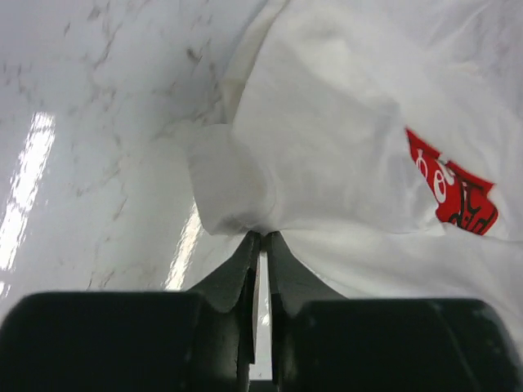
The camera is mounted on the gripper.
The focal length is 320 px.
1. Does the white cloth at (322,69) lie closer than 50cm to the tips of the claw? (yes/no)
Yes
